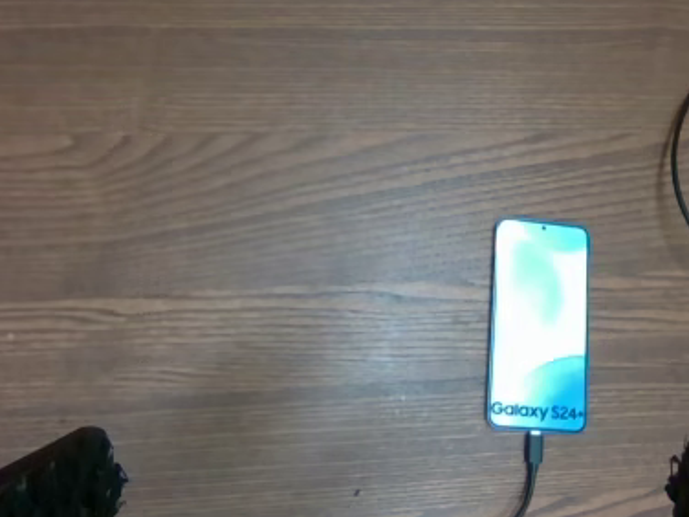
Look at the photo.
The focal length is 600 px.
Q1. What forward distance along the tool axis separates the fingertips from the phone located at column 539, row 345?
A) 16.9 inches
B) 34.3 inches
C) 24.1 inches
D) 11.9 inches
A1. D

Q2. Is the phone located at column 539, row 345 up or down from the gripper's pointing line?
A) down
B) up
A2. A

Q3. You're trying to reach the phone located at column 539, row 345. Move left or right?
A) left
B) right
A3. B

